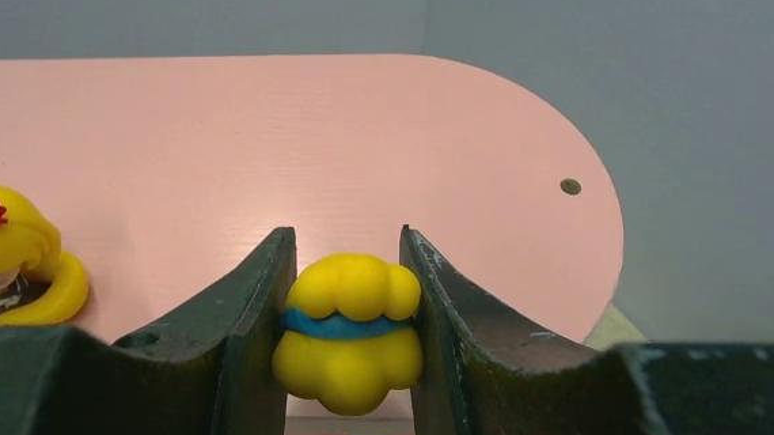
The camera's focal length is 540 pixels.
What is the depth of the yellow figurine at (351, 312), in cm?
9.7
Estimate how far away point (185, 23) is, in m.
0.555
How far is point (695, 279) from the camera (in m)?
0.473
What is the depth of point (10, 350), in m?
0.033
